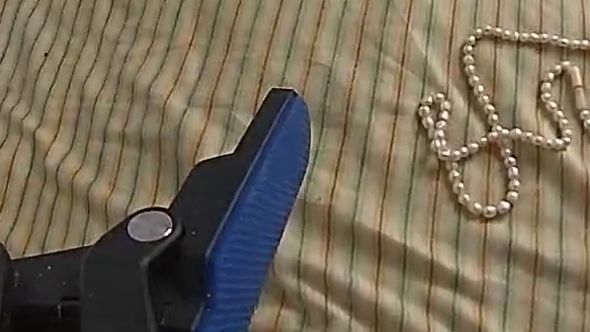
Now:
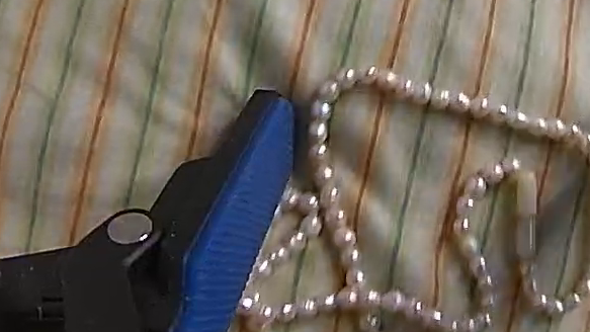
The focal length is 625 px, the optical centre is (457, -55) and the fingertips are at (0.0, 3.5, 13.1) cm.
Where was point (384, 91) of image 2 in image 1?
[496, 37]
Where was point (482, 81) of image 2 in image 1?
[542, 28]
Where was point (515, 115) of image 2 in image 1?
[562, 40]
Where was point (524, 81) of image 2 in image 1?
[564, 26]
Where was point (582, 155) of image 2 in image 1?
out of view
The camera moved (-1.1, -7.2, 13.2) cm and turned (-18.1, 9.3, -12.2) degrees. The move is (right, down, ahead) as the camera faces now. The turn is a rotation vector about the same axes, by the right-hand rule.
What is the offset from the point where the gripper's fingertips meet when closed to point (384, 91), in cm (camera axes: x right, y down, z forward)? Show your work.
Match in image 1: (496, 37)
Lens distortion: small
Corrected for the turn = (496, 37) rotated by (18.1, -9.3, 12.2) degrees = (395, -166)
Parallax in y = -166 - 91 = -257 px
Pixels from centre = -166 - (-55) = -111 px
Depth = (focal length * move down - pixels from centre * move ahead) / parallax = (625 * (-7.2) - (-111) * 13.2) / (-257) = (-4500 - (-1465.2)) / (-257) = -3034.8 / (-257) = 11.8 cm
Right of the camera = (x - centre x) * depth / focal length = (384 - 457) * 11.8 / 625 = -1.4 cm
Down from the camera = (y - centre y) * depth / focal length = (91 - (-55)) * 11.8 / 625 = 2.8 cm
Offset = (right, down, depth) - fingertips = (-1.4, 2.8, 11.8) - (0.0, 3.5, 13.1) = (-1.4, -0.7, -1.3) cm
Between the fingers? yes
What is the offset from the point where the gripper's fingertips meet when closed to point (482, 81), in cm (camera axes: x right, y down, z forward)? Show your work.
Match in image 1: (542, 28)
Lens distortion: small
Corrected for the turn = (542, 28) rotated by (18.1, -9.3, 12.2) degrees = (442, -165)
Parallax in y = -165 - 81 = -246 px
Pixels from centre = -165 - (-55) = -110 px
Depth = (focal length * move down - pixels from centre * move ahead) / parallax = (625 * (-7.2) - (-110) * 13.2) / (-246) = (-4500 - (-1452)) / (-246) = -3048 / (-246) = 12.4 cm
Right of the camera = (x - centre x) * depth / focal length = (482 - 457) * 12.4 / 625 = 0.5 cm
Down from the camera = (y - centre y) * depth / focal length = (81 - (-55)) * 12.4 / 625 = 2.7 cm
Offset = (right, down, depth) - fingertips = (0.5, 2.7, 12.4) - (0.0, 3.5, 13.1) = (0.5, -0.8, -0.7) cm
Between the fingers? yes
